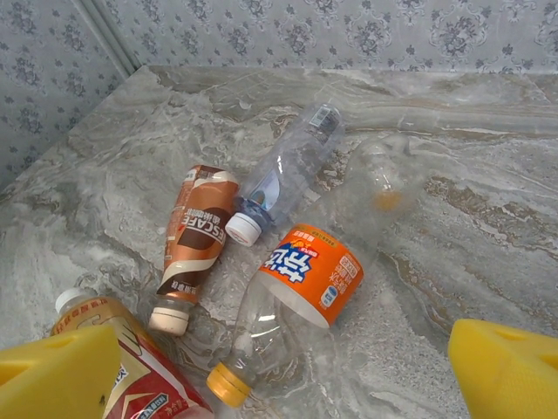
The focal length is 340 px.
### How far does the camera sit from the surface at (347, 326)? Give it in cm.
Close to 27.6 cm.

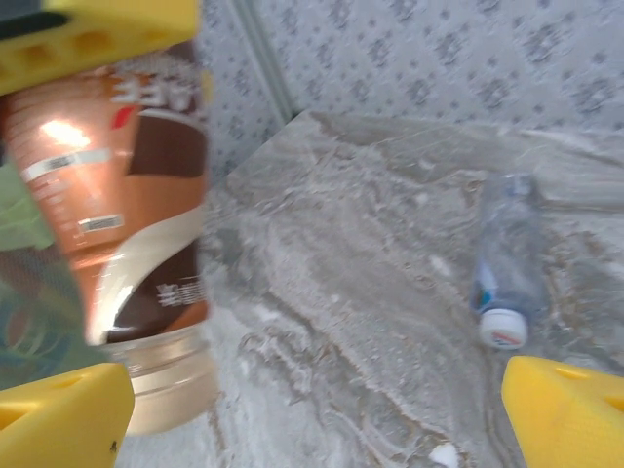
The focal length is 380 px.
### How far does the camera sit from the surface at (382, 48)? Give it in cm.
Close to 58.4 cm.

